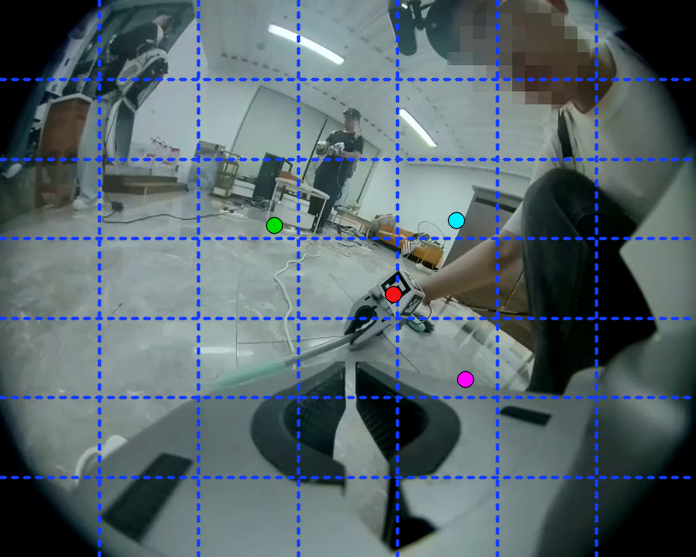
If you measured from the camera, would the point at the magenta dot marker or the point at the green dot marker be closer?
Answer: The point at the magenta dot marker and the point at the green dot marker differ in depth, and the closer of them is the point at the magenta dot marker.
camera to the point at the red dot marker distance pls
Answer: The distance from the camera to the point at the red dot marker is 1.1 ft.
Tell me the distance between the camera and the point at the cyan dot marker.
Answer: From where the picture was taken, the point at the cyan dot marker is about 11.3 ft away.
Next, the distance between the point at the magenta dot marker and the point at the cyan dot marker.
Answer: The Euclidean distance from the point at the magenta dot marker to the point at the cyan dot marker measures 13.5 ft.
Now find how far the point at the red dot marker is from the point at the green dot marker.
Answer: The distance from the point at the green dot marker to the point at the red dot marker is 5.1 ft.
